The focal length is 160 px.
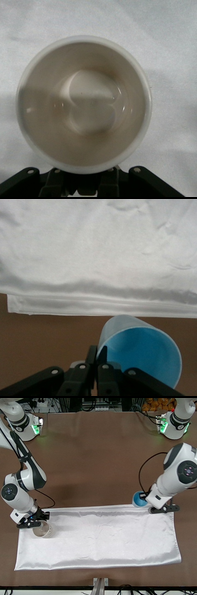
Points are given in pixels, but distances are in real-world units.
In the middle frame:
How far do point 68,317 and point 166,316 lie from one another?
23.4 centimetres

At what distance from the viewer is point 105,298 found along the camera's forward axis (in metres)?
0.356

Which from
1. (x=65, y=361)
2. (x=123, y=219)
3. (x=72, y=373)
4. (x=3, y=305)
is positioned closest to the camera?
(x=72, y=373)

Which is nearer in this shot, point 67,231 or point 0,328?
point 67,231

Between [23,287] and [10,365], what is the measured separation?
203mm

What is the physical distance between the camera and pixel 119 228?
32.9 cm

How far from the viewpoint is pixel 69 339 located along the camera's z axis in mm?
384

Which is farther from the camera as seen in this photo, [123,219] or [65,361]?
[65,361]

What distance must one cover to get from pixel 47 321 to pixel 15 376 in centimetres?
17.0

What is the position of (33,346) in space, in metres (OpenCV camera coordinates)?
(-0.154, 0.116, 0.385)

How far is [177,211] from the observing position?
12.76 inches

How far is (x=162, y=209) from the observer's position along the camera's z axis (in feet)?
1.059

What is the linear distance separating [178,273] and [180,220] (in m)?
0.113

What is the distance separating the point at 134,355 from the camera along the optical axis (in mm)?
208

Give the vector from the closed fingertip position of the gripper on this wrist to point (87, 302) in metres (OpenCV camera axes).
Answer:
(-0.023, -0.053, 0.193)

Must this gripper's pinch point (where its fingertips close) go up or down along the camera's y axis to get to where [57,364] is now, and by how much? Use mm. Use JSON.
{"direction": "down", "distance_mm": 103}

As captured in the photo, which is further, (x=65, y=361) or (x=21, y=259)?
(x=65, y=361)

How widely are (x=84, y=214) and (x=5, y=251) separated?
0.578ft

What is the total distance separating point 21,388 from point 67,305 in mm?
265

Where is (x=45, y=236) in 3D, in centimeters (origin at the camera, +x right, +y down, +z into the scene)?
(-10.7, -12.4, 32.8)

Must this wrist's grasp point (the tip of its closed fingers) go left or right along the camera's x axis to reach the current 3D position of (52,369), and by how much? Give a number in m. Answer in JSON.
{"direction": "left", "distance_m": 0.032}

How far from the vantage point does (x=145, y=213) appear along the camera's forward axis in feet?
1.064

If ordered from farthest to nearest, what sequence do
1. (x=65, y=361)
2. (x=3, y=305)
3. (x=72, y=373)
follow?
(x=65, y=361) > (x=3, y=305) > (x=72, y=373)

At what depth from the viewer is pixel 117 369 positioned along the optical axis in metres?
0.123

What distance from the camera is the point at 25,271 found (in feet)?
1.112

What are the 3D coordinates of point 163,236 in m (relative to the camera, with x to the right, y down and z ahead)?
(0.140, -0.131, 0.335)

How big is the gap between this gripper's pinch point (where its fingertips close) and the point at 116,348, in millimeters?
62
